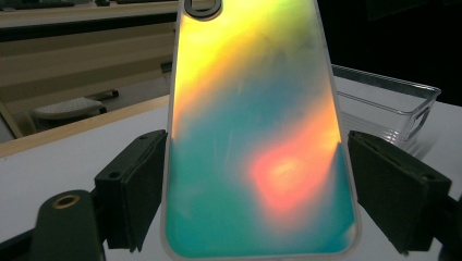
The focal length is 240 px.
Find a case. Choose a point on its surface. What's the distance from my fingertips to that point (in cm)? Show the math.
Where the fingertips would meet: at (251, 146), depth ≈ 11.4 cm
Case: at (256, 136), depth ≈ 8.6 cm
Ahead = object depth - fingertip depth = 8.6 - 11.4 = -2.8 cm
Right of the fingertips ≈ 0.0 cm
Down from the fingertips ≈ -0.5 cm
Straight-line distance = √(ahead² + right² + down²) = √((-2.8)² + 0.0² + (-0.5)²) = 2.8 cm
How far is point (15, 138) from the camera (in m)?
1.154
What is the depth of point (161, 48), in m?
1.412
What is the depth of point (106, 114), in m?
0.471
